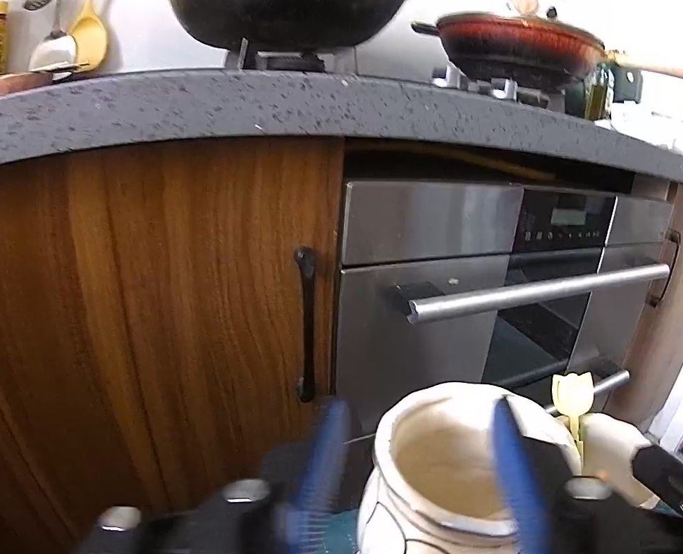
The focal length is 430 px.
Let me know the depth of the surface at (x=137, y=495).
around 37.8 centimetres
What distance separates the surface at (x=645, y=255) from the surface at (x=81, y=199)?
around 75.1 centimetres
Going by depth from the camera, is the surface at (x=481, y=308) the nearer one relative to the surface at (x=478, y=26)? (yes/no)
yes
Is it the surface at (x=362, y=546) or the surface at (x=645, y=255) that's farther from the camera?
the surface at (x=645, y=255)
